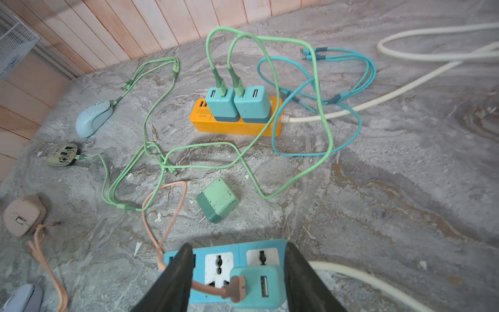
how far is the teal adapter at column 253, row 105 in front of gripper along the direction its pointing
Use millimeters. Approximately 164 millimeters.
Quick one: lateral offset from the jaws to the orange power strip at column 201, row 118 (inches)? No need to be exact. 3 inches to the left, approximately.
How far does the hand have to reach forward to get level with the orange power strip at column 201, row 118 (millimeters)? The orange power strip at column 201, row 118 is 233 millimeters ahead.
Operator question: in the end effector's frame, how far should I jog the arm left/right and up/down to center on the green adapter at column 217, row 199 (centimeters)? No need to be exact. Go 3 centimeters to the left and 7 centimeters down.
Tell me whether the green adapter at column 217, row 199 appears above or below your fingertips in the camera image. The green adapter at column 217, row 199 appears above the fingertips in the camera image.
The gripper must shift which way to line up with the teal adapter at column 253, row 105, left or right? Easy: right.
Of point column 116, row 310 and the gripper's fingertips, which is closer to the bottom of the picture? Point column 116, row 310 is nearer the bottom of the picture than the gripper's fingertips.
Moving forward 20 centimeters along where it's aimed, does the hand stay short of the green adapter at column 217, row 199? no
